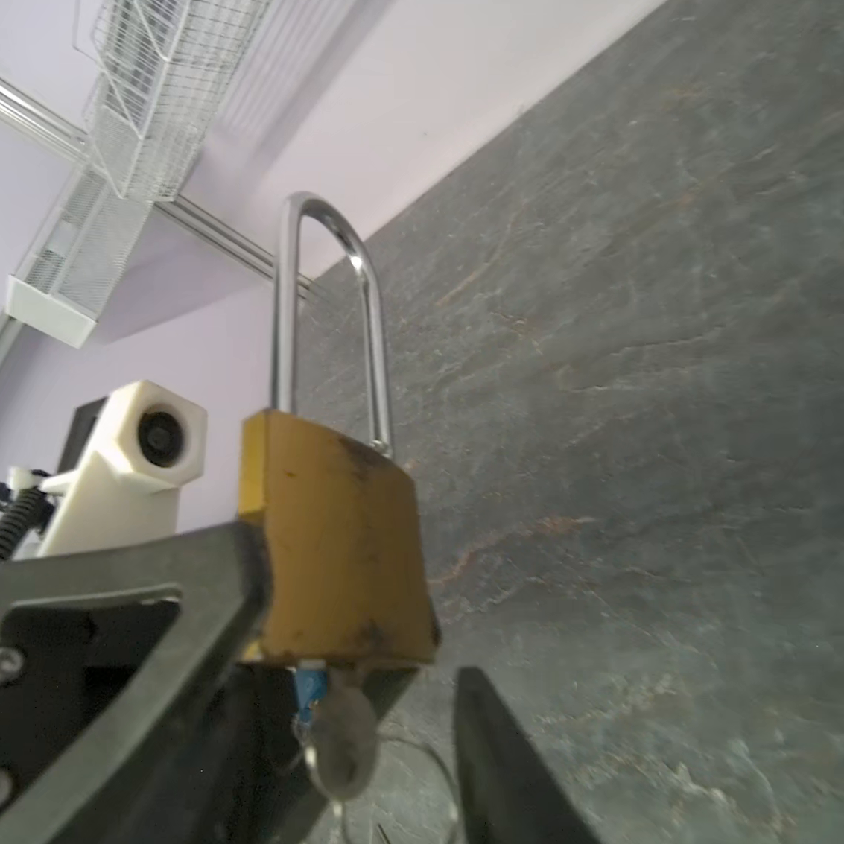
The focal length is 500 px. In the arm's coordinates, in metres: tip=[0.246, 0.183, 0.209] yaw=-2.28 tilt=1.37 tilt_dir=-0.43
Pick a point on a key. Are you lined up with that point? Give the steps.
Key: at (342, 742)
Where the gripper would land if lowered vertically: (348, 697)
Offset right in the picture ≈ -0.004 m
Offset up in the picture ≈ -0.006 m
Picture right, in the arm's axes = (cos(yaw), sin(yaw)) = (cos(-2.28), sin(-2.28)) = (-0.651, -0.759)
Picture up, in the arm's axes = (-sin(yaw), cos(yaw)) = (0.759, -0.651)
Move = offset right × picture right + offset up × picture up = -0.004 × (-0.651, -0.759) + (-0.006) × (0.759, -0.651) = (-0.002, 0.007) m
New position = tip + move = (0.246, 0.183) + (-0.002, 0.007) = (0.244, 0.190) m
Distance to move = √((-0.002)² + 0.007²) = 0.007 m
Lined up (within 0.02 m)? 0.007 < 0.02, so yes
